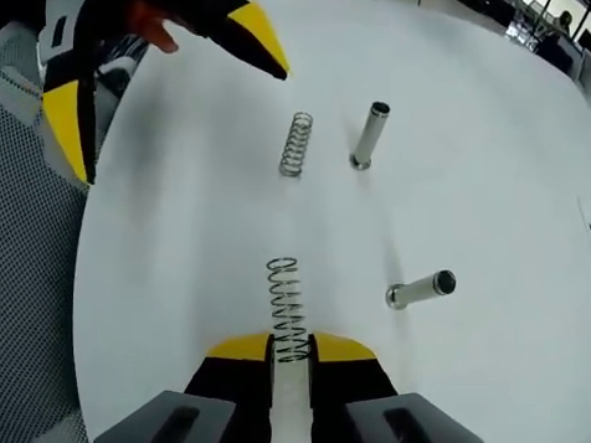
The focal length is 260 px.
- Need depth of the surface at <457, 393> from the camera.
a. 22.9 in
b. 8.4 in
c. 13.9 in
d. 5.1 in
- d.
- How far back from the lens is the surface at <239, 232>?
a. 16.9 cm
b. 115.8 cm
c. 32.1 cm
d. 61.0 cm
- a.
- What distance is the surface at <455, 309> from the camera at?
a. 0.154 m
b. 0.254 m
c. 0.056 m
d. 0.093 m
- a.
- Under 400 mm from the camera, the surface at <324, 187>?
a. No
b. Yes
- b.
